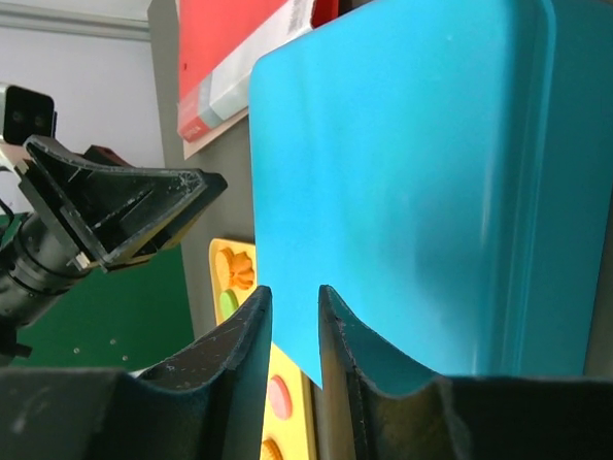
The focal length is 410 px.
Is the spot at (148, 316) farther from the camera than the spot at (352, 43)? (yes/no)
yes
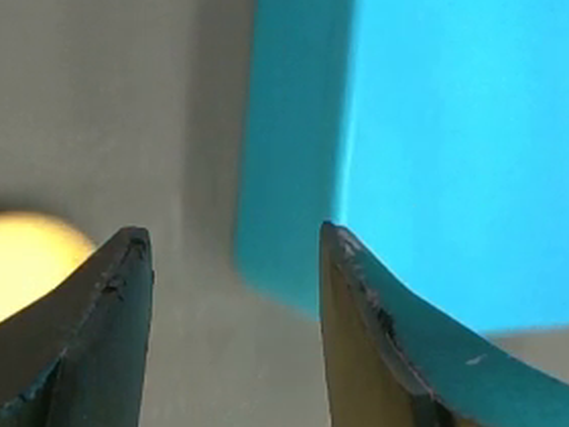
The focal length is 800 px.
Is the spot at (504, 66) farther from the camera than the spot at (104, 279)? (yes/no)
yes
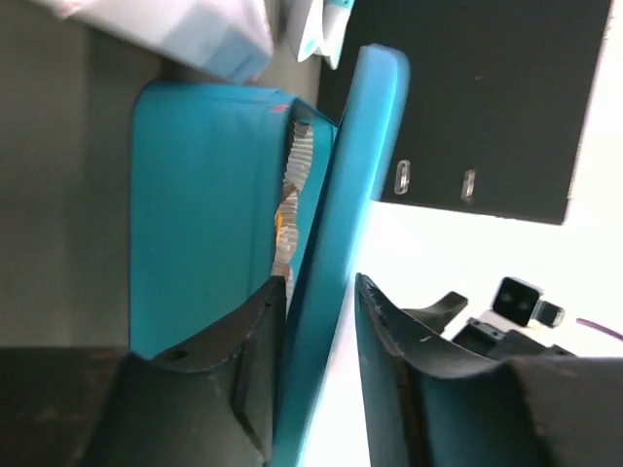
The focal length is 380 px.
Is the spot at (275, 412) farther from the camera than the spot at (297, 194)? (yes/no)
no
